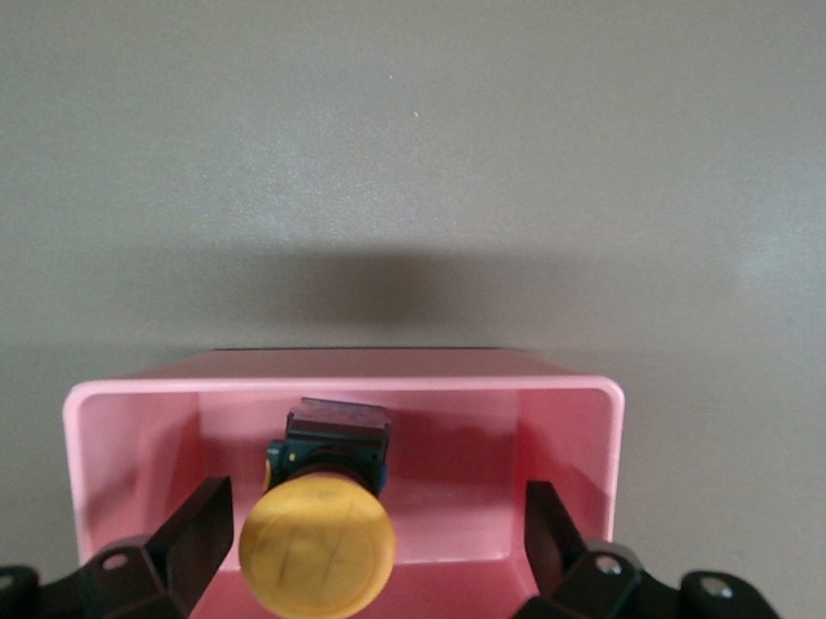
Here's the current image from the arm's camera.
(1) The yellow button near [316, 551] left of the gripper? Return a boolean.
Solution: True
